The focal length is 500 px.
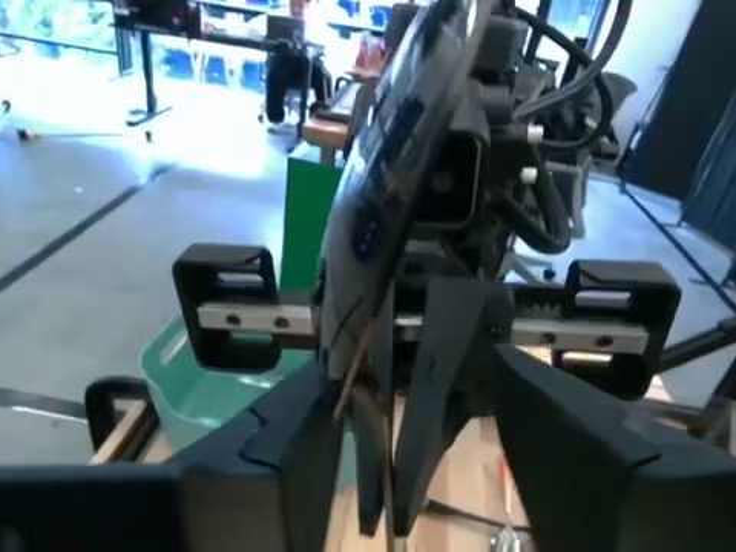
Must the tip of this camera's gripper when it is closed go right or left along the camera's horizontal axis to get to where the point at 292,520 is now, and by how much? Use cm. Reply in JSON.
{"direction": "left", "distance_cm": 2.1}

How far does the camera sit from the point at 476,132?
0.534ft

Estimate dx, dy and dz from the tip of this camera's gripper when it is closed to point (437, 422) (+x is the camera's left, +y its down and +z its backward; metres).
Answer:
(-0.008, 0.020, -0.026)

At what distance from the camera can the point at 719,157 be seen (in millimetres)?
3512

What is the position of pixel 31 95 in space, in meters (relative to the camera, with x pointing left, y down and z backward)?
(2.952, -1.580, -4.359)

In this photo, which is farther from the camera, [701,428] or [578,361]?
[701,428]

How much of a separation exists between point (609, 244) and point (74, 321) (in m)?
3.148

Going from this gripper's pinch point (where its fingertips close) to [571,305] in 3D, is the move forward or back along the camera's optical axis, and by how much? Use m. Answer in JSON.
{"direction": "forward", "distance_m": 0.079}

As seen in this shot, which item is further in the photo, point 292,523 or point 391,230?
point 391,230

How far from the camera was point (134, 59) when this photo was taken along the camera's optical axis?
451.7 centimetres

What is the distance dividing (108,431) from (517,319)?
0.595m

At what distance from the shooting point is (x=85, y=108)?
4.332 m

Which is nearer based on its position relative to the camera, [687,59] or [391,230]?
[391,230]

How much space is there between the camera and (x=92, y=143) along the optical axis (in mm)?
3764

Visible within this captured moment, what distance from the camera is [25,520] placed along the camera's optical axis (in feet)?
0.117

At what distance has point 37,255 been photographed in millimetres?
2391

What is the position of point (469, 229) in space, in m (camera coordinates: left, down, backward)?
(-0.038, -0.018, -0.187)

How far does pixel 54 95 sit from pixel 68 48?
1.479 feet

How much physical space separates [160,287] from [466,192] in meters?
2.332

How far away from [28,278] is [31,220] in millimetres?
627

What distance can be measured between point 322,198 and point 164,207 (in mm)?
1518

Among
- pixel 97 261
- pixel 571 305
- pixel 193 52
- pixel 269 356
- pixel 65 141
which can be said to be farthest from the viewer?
pixel 193 52

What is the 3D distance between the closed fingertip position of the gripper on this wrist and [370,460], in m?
0.036

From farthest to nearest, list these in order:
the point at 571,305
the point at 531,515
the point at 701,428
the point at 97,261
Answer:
the point at 97,261, the point at 701,428, the point at 571,305, the point at 531,515

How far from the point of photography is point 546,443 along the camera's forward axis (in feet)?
0.257

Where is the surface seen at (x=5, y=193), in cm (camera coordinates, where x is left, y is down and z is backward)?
(212.0, -47.9, -290.2)

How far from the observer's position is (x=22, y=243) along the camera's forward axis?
247.0 cm
